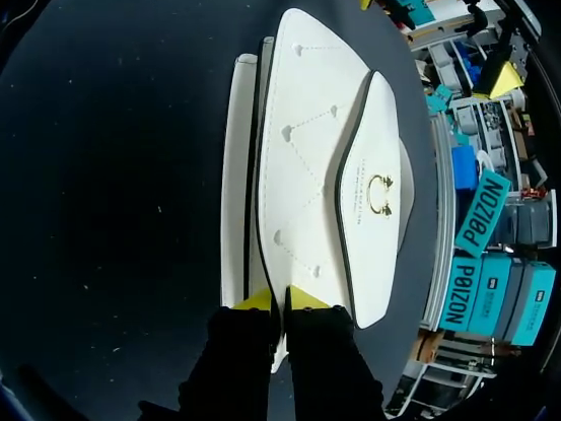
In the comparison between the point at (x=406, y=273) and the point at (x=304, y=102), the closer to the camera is the point at (x=304, y=102).
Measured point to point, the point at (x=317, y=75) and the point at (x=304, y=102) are 2.2cm apart.
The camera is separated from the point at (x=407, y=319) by 31.9cm.
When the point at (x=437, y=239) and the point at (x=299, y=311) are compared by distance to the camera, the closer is the point at (x=299, y=311).
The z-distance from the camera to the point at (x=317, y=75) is 10.1cm.
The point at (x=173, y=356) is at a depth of 9.9cm.
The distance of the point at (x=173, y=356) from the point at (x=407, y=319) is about 39.6cm.
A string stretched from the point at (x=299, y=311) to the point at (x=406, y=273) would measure 28.9cm.
